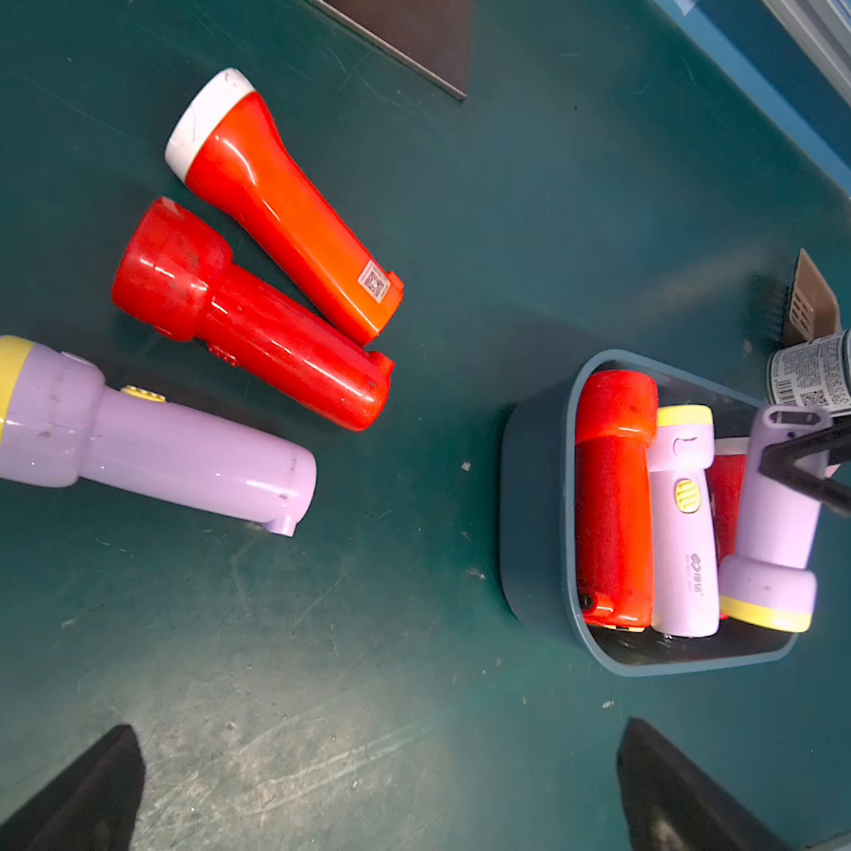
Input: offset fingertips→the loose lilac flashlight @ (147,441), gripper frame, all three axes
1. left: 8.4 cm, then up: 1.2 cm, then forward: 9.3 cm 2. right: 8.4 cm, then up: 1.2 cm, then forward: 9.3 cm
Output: 1
